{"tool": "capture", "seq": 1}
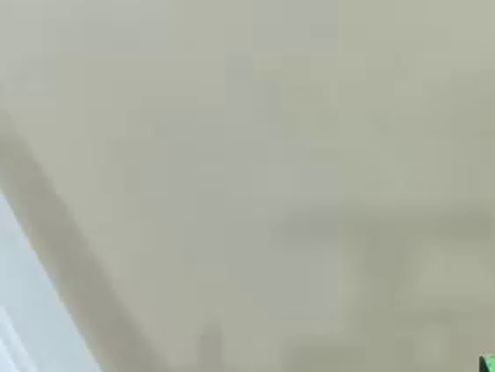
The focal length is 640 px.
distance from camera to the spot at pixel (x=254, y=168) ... 26 cm.
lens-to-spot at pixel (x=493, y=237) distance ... 24 cm.
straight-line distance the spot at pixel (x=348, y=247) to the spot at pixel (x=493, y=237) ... 6 cm.
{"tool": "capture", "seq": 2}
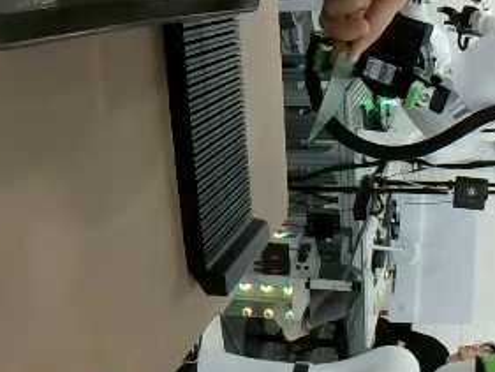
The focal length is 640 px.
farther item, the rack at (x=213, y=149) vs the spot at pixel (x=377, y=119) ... The spot at pixel (x=377, y=119).
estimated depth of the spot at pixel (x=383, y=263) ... 287 cm.
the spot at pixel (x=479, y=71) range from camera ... 74 cm.
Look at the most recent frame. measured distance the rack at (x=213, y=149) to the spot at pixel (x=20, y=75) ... 34 cm.
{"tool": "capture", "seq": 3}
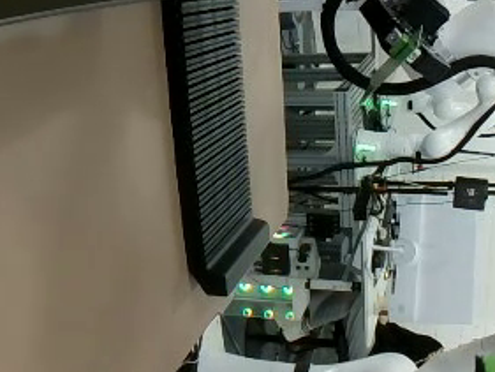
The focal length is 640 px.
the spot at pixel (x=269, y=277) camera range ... 302 cm.
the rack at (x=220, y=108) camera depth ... 79 cm.
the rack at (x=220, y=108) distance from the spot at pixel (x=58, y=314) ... 36 cm.
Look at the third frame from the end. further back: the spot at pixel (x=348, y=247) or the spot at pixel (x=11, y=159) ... The spot at pixel (x=11, y=159).
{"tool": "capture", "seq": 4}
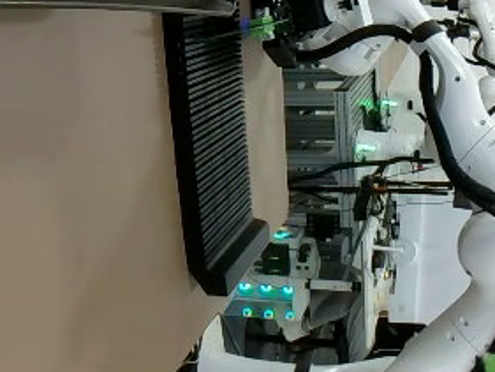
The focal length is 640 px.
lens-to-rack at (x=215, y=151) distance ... 78 cm.
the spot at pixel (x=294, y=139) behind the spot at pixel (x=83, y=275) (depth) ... 225 cm.
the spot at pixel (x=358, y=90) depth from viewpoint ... 276 cm.
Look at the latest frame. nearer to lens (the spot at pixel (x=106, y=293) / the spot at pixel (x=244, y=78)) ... The spot at pixel (x=106, y=293).
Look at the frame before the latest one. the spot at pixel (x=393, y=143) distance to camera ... 279 cm.
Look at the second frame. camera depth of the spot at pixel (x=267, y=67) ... 99 cm.
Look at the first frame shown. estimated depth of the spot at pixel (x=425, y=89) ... 25 cm.
